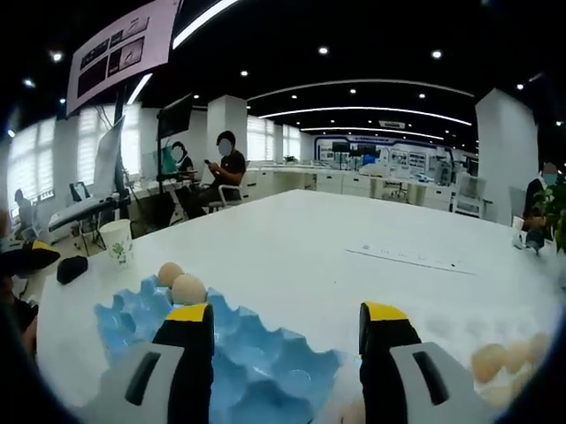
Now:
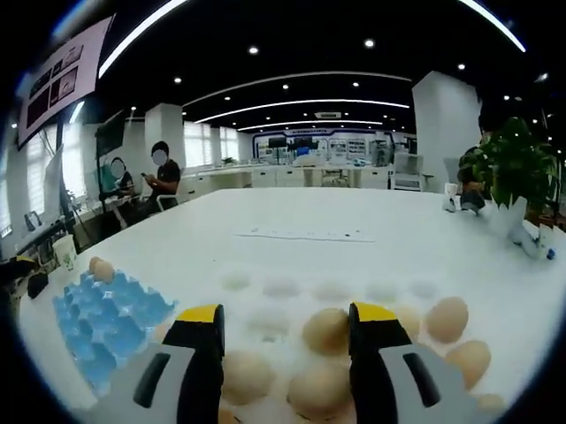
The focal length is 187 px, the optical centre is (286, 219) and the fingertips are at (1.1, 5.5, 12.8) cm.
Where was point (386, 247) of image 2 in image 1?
[482, 282]
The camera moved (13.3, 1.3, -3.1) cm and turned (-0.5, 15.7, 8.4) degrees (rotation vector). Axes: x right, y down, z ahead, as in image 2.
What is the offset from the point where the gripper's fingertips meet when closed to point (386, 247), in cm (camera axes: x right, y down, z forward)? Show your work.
Match in image 1: (482, 282)
Lens distortion: too large to triangulate
Depth by eye ≈ 30.9 cm
Right of the camera ≈ 18.5 cm
Down from the camera ≈ 5.3 cm
Offset = (right, down, depth) − fingertips = (18.5, 5.3, 30.9) − (1.1, 5.5, 12.8) = (17.4, -0.2, 18.1) cm
Between the fingers? no
